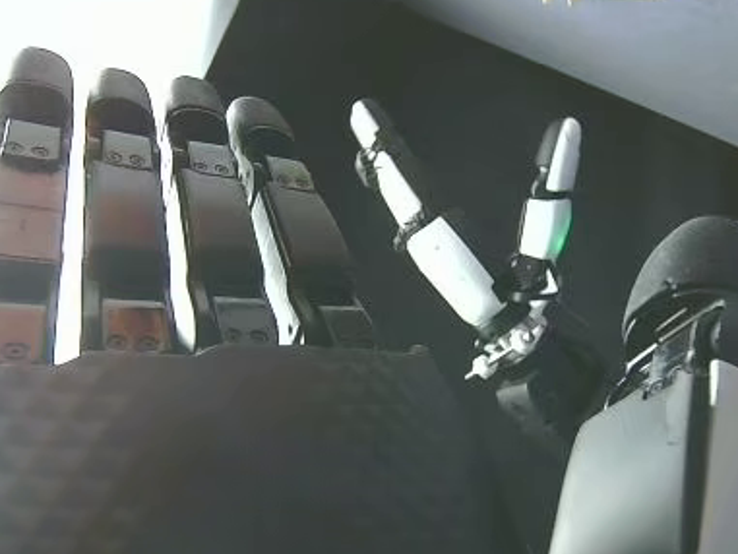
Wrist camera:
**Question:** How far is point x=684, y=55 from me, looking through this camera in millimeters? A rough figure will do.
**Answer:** Approximately 563 millimeters.

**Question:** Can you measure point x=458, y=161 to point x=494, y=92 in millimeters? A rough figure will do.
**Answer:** 99 millimeters or so.

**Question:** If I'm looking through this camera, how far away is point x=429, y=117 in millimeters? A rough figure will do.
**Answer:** About 767 millimeters from the camera.

